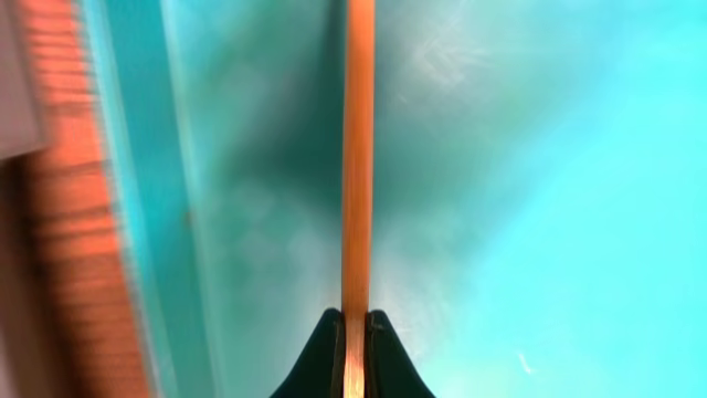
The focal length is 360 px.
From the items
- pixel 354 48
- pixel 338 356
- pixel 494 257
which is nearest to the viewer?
pixel 338 356

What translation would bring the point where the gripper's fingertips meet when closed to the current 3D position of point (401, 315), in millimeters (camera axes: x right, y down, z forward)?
(19, 10, 42)

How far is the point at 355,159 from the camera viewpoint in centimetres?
11.9

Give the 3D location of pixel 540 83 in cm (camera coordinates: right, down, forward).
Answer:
(5.8, -3.7, 11.2)

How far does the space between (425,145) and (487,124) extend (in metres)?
0.021

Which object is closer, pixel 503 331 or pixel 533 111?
pixel 533 111

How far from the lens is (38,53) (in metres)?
0.111

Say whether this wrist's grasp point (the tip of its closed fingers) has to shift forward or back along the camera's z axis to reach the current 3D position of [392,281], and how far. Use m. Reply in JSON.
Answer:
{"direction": "forward", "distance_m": 0.037}

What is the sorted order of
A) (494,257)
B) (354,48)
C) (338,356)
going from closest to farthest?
1. (338,356)
2. (354,48)
3. (494,257)

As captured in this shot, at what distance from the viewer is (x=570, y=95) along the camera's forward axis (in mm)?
113

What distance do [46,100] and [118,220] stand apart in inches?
1.74

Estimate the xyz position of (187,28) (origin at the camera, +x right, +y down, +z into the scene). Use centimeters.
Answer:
(-5.1, -5.2, 10.8)

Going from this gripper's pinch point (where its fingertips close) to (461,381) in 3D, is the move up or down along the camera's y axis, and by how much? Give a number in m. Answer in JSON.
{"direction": "down", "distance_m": 0.040}

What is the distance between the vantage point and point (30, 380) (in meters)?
0.120

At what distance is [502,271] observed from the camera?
5.19 inches

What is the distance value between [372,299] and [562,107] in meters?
0.092

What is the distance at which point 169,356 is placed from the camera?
0.135m

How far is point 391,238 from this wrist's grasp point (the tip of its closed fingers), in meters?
0.041

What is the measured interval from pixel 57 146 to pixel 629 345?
0.728 feet

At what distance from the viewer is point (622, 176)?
0.122 meters

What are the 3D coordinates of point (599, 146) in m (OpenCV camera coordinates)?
(0.081, -0.018, 0.119)

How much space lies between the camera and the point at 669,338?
13.9 cm

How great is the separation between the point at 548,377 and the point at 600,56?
121mm

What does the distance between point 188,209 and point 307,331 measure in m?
0.063

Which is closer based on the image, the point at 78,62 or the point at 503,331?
the point at 78,62

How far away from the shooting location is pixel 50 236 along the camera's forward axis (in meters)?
0.128
